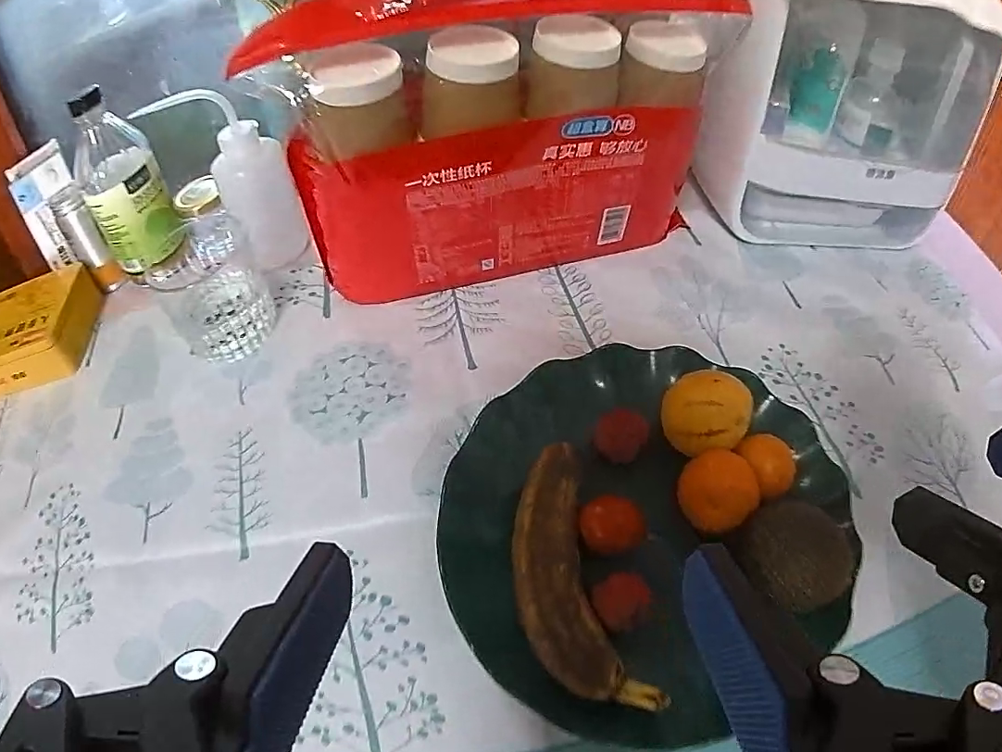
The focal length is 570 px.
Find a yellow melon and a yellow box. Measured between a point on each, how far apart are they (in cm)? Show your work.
Yellow melon: at (707, 412), depth ≈ 29.9 cm
Yellow box: at (22, 334), depth ≈ 35.8 cm
Gap across the image ≈ 53.7 cm
Depth gap = 35.8 - 29.9 = 5.9 cm
Straight-line distance = √(gap across the image² + depth gap²) = √(53.7² + 5.9²) = 54.0 cm
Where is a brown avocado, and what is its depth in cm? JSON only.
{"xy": [796, 553], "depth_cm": 24.6}
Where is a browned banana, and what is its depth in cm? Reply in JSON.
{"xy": [561, 575], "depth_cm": 26.6}
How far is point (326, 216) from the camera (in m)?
0.334
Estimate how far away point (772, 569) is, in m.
0.247
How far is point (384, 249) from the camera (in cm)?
36.5
